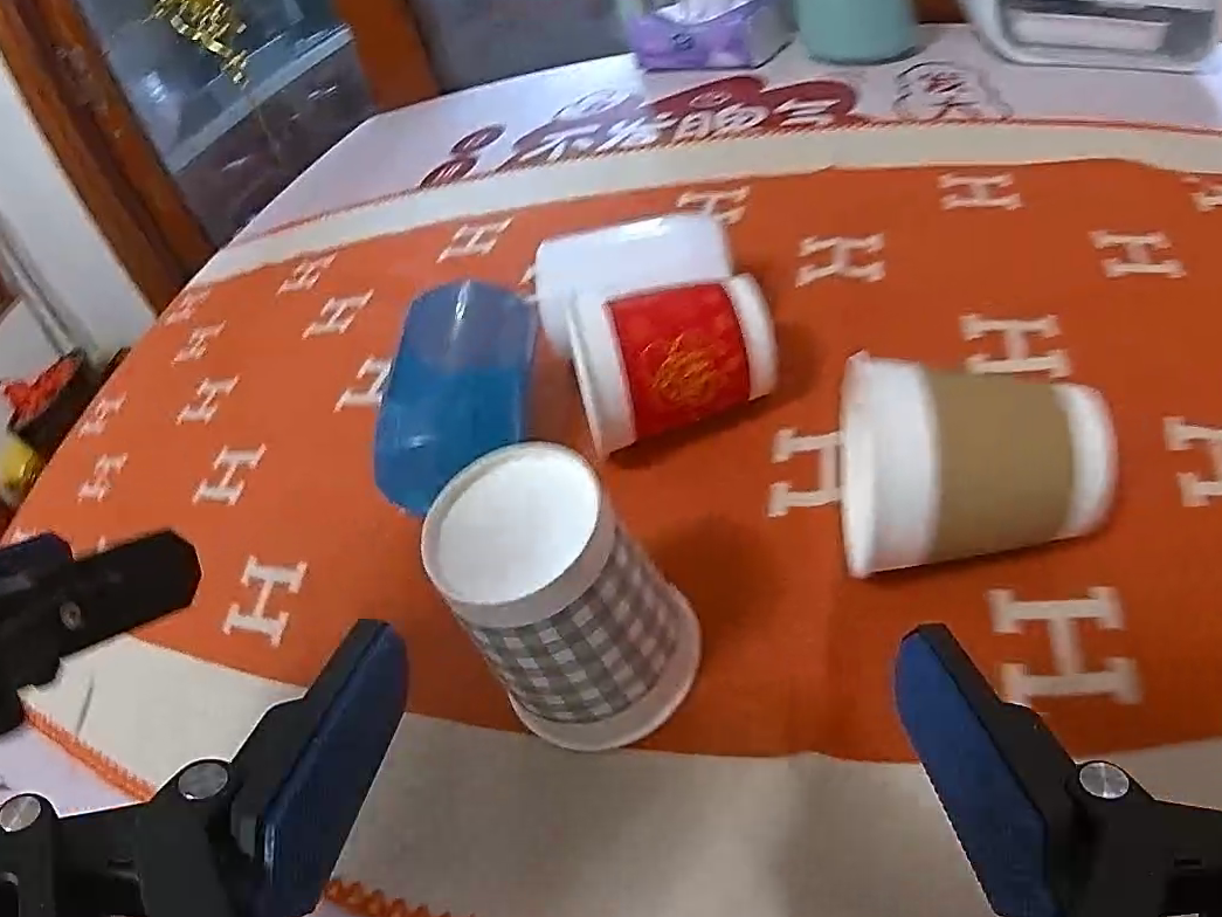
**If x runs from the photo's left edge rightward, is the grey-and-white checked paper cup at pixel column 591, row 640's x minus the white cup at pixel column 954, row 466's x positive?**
No.

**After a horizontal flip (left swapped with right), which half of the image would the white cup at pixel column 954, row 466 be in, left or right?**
Left.

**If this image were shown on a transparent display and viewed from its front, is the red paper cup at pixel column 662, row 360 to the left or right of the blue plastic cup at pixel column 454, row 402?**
Right.

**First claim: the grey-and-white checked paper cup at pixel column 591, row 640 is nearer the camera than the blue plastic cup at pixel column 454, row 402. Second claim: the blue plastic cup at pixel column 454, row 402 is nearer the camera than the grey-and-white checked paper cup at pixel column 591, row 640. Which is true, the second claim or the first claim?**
The first claim.

